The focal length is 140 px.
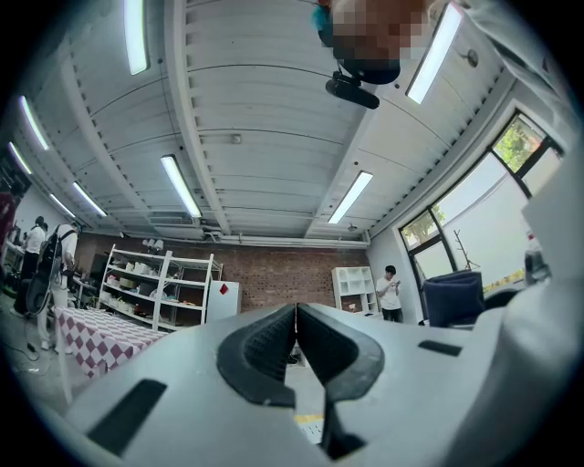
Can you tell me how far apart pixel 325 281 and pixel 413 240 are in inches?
95.38

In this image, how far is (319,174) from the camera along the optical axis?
2036 mm

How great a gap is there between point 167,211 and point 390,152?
4.31 m

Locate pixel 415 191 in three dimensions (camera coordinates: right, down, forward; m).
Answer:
(2.473, -0.895, 2.213)

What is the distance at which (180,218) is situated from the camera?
2411 millimetres

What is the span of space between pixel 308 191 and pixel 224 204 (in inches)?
64.56

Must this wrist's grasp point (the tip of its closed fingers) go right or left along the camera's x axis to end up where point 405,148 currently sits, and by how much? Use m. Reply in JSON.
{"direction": "right", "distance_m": 1.653}

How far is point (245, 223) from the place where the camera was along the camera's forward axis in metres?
3.14

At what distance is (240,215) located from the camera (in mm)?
2856

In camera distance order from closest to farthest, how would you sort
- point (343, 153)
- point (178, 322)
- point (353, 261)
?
point (343, 153)
point (178, 322)
point (353, 261)

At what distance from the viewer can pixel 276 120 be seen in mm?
1310

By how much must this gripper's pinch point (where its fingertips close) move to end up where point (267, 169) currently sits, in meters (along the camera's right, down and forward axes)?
(-0.407, -1.042, 1.798)

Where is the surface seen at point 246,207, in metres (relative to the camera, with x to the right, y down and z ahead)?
(-0.955, -0.562, 2.634)

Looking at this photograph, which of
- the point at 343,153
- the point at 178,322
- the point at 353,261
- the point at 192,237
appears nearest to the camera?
the point at 343,153

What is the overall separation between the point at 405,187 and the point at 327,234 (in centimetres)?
222.2

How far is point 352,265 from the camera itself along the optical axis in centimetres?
359.1

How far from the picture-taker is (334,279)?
3.21 metres

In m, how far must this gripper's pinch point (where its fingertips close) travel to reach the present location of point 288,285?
3.16

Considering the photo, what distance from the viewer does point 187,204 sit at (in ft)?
6.12

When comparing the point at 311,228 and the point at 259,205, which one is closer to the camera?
the point at 259,205

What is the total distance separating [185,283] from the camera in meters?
2.10

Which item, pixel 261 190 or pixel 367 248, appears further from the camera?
pixel 367 248

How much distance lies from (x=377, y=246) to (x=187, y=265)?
4713mm

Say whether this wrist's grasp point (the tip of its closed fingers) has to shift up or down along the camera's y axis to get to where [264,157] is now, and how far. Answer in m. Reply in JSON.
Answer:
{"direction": "up", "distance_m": 1.136}

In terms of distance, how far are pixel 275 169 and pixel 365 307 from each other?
138.79 inches

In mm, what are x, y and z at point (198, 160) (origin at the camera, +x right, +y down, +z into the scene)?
(-1265, -984, 1464)

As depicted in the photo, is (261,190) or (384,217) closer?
(261,190)
